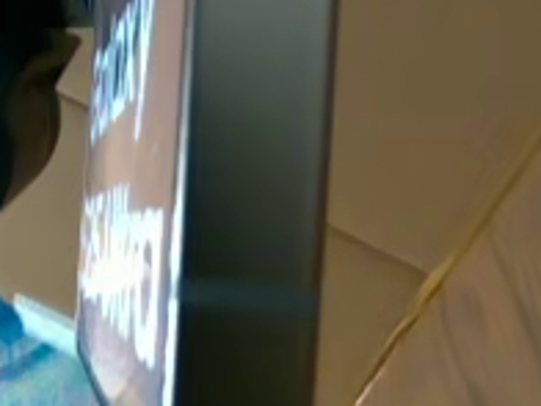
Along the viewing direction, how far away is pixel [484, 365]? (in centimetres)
65.5cm
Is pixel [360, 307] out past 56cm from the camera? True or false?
true
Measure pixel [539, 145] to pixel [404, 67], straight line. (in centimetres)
12.3cm
